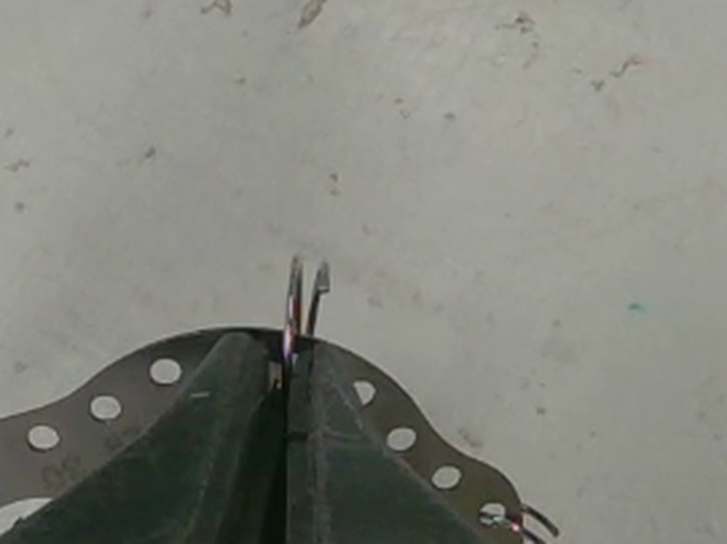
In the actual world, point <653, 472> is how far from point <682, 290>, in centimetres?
4.4

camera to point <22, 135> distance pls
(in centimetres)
28.5

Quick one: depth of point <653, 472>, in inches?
10.5

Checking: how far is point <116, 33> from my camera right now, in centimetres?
29.4

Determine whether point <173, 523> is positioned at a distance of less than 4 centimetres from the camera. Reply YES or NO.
NO

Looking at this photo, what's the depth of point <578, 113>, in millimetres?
293

